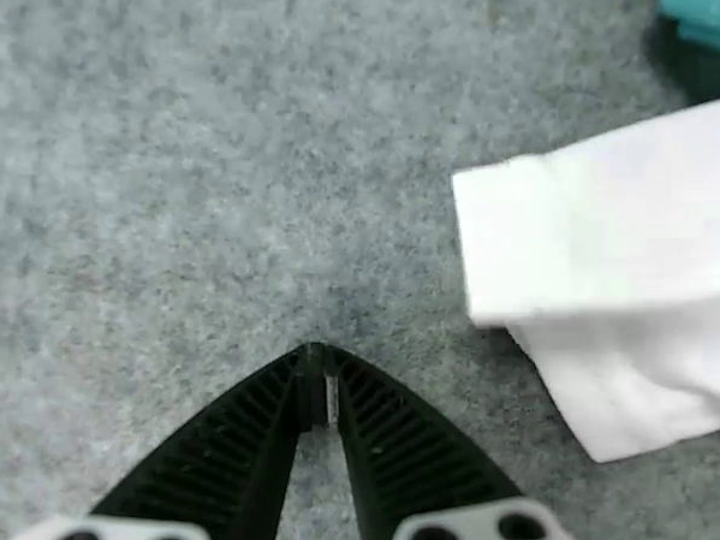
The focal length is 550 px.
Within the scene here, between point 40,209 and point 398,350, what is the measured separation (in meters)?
0.084

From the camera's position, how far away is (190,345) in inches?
4.80

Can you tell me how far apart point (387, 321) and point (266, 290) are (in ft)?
0.092

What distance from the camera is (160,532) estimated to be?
72 mm

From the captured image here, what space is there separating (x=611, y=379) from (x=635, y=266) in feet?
0.090

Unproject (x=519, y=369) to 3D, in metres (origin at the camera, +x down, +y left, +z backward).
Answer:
(0.023, -0.037, -0.127)

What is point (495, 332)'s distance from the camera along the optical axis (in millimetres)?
126

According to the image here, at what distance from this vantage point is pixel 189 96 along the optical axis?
11.2 cm

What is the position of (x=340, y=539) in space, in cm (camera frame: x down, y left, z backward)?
(6.4, 0.5, -13.1)

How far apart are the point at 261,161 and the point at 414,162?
0.032 m

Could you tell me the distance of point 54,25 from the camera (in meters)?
0.109

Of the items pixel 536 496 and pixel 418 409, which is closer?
pixel 418 409

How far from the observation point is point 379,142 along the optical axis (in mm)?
116

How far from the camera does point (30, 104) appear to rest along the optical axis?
4.39 inches

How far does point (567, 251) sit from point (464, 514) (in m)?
0.055

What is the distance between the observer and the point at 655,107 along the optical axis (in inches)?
4.59

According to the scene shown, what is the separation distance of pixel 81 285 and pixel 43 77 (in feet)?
0.144

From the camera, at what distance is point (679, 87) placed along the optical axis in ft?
0.380

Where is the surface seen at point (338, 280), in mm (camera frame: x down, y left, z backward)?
(2, 5, -121)
